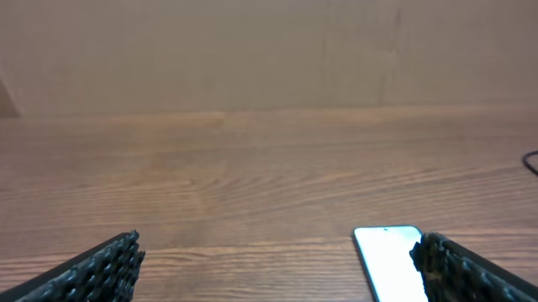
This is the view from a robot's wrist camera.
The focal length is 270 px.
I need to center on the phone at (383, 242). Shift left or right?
right
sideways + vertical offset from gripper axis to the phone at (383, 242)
124 mm right, 147 mm down
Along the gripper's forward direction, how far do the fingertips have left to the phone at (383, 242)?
151 mm
